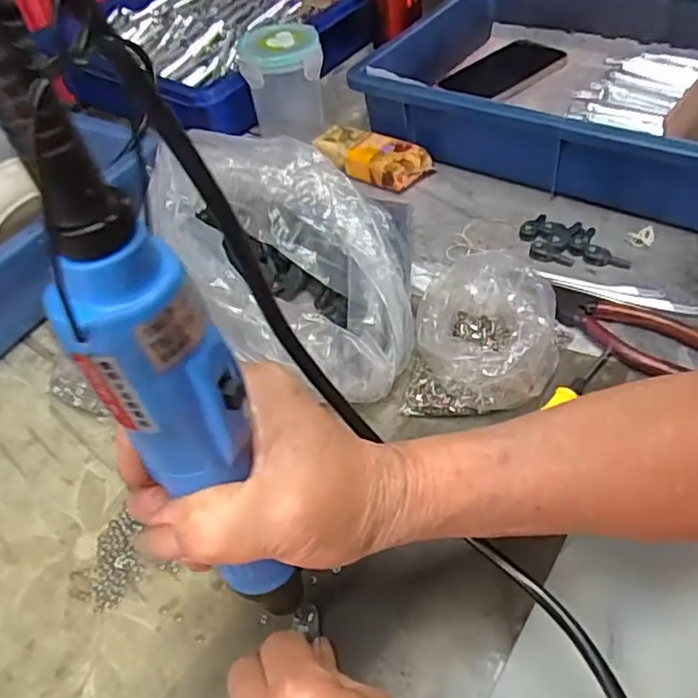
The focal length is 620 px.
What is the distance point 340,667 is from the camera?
11.82 inches

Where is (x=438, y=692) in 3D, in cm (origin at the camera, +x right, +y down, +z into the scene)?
(4.3, 16.3, 29.3)

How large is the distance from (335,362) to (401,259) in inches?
4.46

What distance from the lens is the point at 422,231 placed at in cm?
52.5

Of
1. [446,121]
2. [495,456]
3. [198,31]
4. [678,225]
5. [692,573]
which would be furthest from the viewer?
[198,31]

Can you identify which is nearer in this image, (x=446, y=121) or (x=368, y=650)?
(x=368, y=650)

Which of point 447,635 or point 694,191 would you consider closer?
point 447,635

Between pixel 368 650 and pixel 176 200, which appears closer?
pixel 368 650

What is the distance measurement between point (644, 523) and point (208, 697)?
0.720ft

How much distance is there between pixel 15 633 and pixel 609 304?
0.419m

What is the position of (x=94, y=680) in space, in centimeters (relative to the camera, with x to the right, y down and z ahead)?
(-12.9, 16.7, 31.2)

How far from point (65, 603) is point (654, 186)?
19.18 inches

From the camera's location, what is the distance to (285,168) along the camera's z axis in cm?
42.8

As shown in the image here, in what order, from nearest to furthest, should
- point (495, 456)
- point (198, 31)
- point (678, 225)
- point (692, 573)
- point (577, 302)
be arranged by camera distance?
1. point (495, 456)
2. point (692, 573)
3. point (577, 302)
4. point (678, 225)
5. point (198, 31)

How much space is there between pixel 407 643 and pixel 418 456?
0.125m

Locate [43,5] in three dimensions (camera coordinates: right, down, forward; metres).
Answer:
(-0.807, -0.908, 1.624)

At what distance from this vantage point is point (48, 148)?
119mm

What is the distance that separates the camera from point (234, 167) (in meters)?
0.443

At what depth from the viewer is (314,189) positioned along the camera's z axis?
0.415 m

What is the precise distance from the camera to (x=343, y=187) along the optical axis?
0.432 m

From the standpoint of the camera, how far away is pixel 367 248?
0.411 m

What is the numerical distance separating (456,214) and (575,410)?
0.304m

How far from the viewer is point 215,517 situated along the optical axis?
18.5 centimetres
